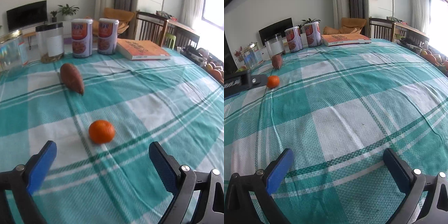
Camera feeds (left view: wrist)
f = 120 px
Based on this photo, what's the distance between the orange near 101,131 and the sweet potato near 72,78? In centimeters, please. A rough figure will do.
about 13 centimetres

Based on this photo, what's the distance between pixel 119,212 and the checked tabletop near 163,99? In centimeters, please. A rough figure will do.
about 22 centimetres

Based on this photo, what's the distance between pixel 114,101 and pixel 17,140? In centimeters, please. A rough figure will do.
about 18 centimetres

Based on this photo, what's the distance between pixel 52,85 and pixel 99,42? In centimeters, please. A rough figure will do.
about 22 centimetres

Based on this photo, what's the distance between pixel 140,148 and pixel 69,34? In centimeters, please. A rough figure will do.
about 263 centimetres

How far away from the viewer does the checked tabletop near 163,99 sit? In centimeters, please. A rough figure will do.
about 25 centimetres

